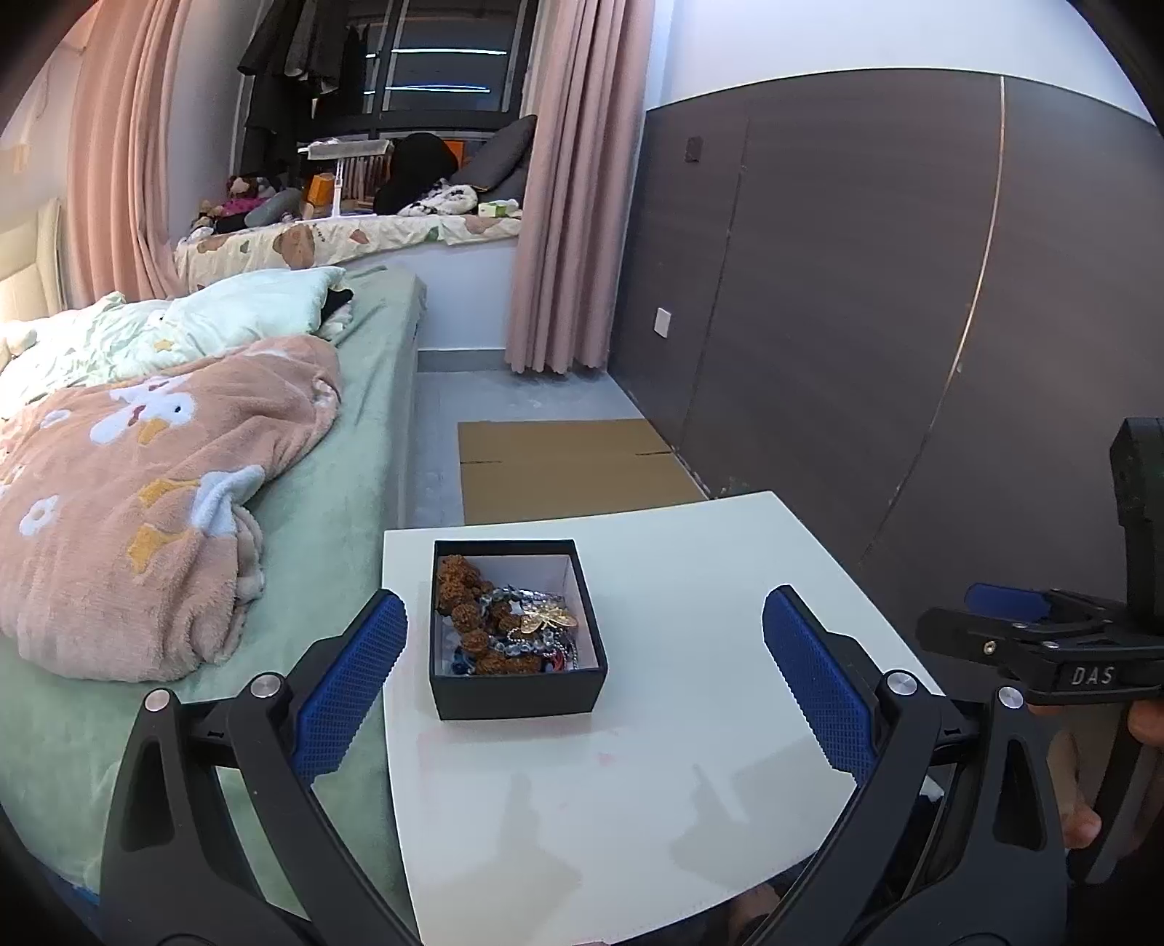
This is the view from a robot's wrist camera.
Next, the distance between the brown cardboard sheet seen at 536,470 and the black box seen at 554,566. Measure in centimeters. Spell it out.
Ninety-five centimetres.

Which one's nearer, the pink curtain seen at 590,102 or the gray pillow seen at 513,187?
The pink curtain.

